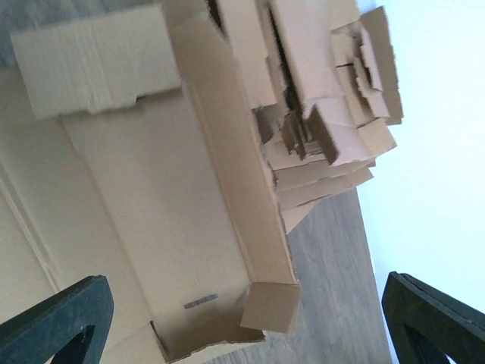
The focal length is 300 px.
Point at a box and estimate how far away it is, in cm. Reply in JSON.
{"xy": [148, 193], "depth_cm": 23.7}
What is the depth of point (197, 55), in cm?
22.8
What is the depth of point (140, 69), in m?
0.176
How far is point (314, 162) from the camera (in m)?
0.411
